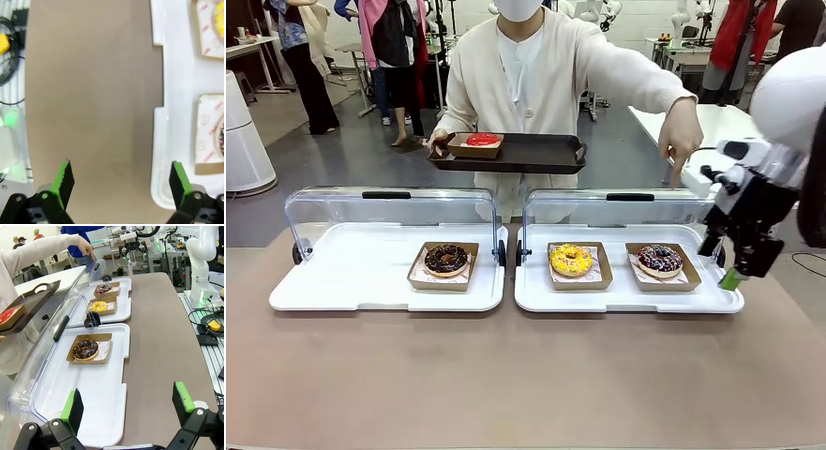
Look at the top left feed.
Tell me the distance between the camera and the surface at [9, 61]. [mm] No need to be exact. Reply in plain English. The distance from the camera to the surface at [9, 61] is 460 mm.
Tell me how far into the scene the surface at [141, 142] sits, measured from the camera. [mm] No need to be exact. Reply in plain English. The range from the camera to the surface at [141, 142] is 301 mm.
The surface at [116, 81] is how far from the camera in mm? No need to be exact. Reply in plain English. In this image, the depth of the surface at [116, 81] is roughly 297 mm.
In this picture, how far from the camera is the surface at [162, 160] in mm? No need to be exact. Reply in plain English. The estimated depth of the surface at [162, 160] from the camera is 276 mm.
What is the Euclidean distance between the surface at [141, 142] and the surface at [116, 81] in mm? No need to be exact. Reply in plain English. The distance of the surface at [141, 142] from the surface at [116, 81] is about 113 mm.
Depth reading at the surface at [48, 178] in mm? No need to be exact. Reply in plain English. The surface at [48, 178] sits 328 mm from the camera.
